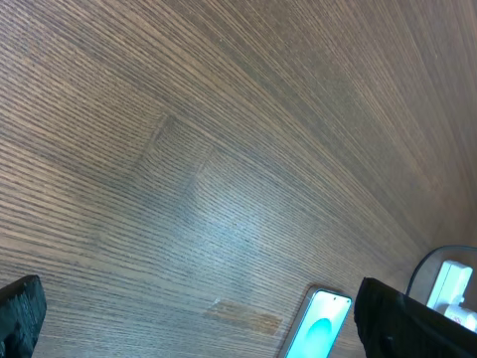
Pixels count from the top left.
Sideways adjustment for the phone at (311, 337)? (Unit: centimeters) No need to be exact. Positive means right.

+10

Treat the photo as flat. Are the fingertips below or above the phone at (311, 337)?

above

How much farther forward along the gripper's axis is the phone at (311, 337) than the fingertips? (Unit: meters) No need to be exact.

0.13

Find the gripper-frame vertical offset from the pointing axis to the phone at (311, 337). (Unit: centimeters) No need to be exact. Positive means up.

-19

